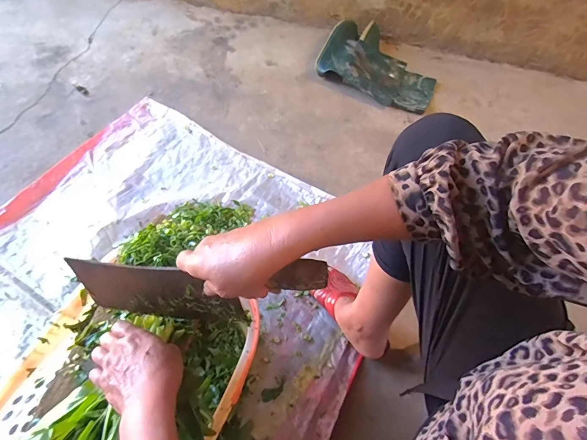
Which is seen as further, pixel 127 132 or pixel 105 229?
pixel 127 132

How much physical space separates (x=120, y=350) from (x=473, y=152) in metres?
0.432

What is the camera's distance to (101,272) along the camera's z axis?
384mm

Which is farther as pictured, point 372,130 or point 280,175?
point 372,130

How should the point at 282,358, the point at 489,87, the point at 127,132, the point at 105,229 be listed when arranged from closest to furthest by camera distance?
the point at 282,358, the point at 105,229, the point at 127,132, the point at 489,87

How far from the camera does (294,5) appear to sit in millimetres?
1228

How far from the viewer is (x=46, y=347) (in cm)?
50.8

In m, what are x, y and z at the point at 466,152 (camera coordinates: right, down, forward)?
(0.158, -0.061, 0.311)

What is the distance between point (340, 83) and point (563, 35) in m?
0.746

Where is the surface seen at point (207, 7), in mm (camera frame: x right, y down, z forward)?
(-334, -819, 1312)

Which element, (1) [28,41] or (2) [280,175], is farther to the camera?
(1) [28,41]

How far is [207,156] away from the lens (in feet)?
3.145

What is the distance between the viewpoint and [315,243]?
12.17 inches

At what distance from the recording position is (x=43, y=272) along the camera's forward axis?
0.768 metres

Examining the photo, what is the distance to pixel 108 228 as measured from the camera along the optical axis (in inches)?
32.31

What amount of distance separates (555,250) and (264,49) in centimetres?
117.8

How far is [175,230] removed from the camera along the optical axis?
1.759 ft

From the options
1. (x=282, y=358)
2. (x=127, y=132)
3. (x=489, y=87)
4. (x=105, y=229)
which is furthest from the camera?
(x=489, y=87)

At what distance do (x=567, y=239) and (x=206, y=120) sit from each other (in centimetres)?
97.8

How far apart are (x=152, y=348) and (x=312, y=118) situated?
2.726 ft

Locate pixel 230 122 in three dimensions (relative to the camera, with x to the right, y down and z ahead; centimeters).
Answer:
(-19.3, -29.7, 103.8)

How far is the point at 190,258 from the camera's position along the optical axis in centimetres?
33.8

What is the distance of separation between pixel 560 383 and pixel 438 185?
0.157 metres
